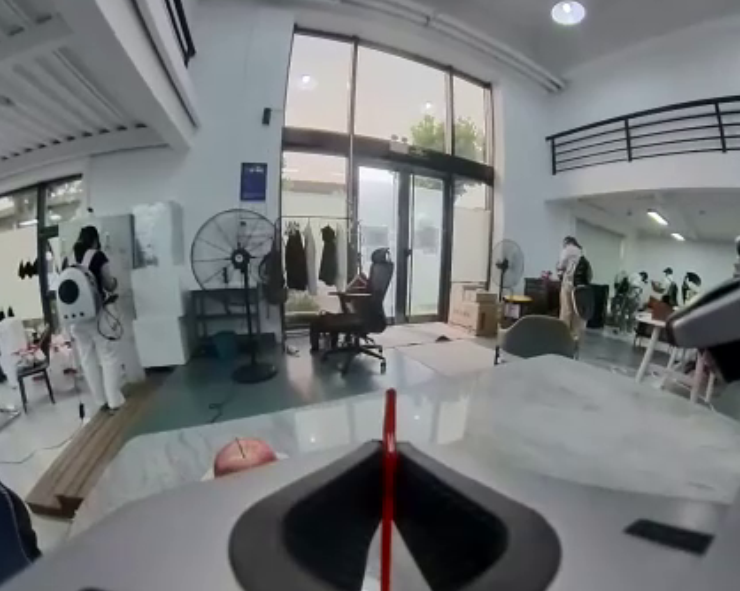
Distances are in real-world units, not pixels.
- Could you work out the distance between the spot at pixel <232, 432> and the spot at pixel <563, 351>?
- Approx. 156 cm.
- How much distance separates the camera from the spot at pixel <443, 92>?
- Approx. 384 cm.
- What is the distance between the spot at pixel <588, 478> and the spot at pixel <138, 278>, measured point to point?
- Approx. 323 cm.
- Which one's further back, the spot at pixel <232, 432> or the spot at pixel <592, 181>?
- The spot at pixel <592, 181>.
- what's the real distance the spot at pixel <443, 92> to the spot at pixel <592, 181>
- Approx. 293 cm.
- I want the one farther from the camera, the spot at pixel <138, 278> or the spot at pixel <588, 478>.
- The spot at pixel <138, 278>.
